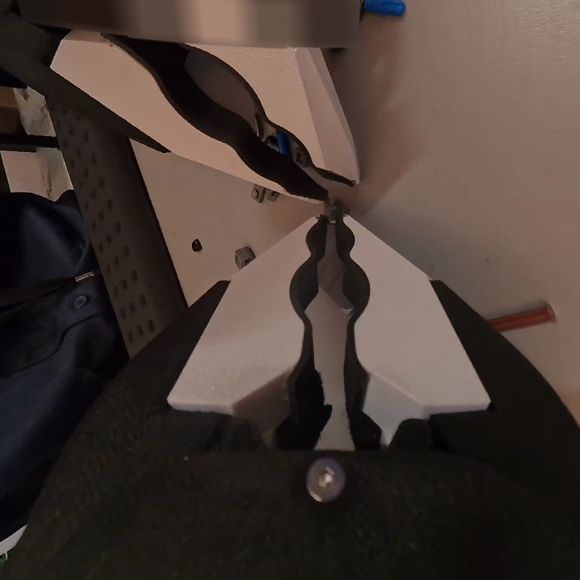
Measured from the camera, the surface at (152, 129) is 5 in away.
Measured from the camera, the surface at (516, 507) is 2 in away.
Measured from the camera, the surface at (405, 67) is 5 in away.
Measured from the camera, the surface at (246, 299) is 4 in away.
Measured from the camera, the surface at (174, 67) is 4 in away.
Measured from the camera, the surface at (431, 182) is 5 in away.
Measured point to point, the surface at (217, 424) and the surface at (174, 67) are 4 in apart.
The estimated distance from the surface at (152, 129) to the surface at (405, 67) is 4 in.
